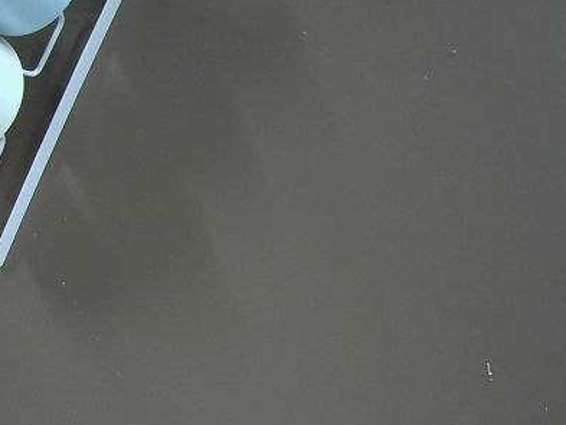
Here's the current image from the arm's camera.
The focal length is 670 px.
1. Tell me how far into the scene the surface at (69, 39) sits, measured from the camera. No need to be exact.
About 0.44 meters.
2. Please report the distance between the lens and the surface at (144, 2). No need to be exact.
About 0.44 meters from the camera.
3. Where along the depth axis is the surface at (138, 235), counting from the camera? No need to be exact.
About 0.43 meters from the camera.
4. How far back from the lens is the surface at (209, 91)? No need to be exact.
Looks like 0.43 meters.
